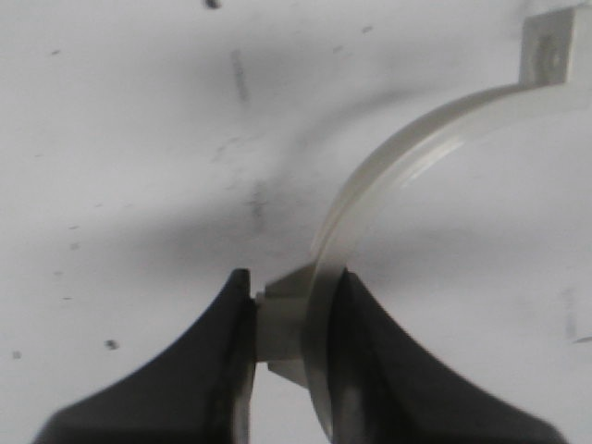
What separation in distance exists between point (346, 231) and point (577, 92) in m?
0.063

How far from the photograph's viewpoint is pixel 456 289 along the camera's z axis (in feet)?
0.673

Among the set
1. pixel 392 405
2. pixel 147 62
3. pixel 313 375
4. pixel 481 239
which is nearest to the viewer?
pixel 392 405

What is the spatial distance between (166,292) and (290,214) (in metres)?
0.063

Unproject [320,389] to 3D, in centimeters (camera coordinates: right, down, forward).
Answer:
(0.6, 5.1, 12.3)

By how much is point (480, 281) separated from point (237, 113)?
13.0 centimetres

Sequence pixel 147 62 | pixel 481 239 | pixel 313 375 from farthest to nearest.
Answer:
pixel 481 239
pixel 147 62
pixel 313 375

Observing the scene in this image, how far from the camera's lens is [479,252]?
0.203 m

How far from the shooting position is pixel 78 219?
0.185 meters

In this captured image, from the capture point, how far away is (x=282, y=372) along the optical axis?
0.124 meters

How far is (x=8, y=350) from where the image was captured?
0.192m

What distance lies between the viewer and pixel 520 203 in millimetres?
200

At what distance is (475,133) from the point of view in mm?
110

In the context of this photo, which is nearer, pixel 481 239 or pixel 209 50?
pixel 209 50

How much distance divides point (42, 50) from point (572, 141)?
218 millimetres

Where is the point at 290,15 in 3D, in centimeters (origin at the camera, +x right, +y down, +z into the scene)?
(-0.2, -7.3, 17.8)

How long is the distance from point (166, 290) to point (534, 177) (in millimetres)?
166

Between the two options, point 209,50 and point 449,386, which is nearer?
point 449,386

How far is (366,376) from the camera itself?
8.4cm

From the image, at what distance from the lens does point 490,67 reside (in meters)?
0.189

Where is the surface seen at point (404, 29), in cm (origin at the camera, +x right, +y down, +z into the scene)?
(4.3, -6.9, 18.3)

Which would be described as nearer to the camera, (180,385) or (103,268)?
(180,385)

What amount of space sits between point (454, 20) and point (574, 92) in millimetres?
91
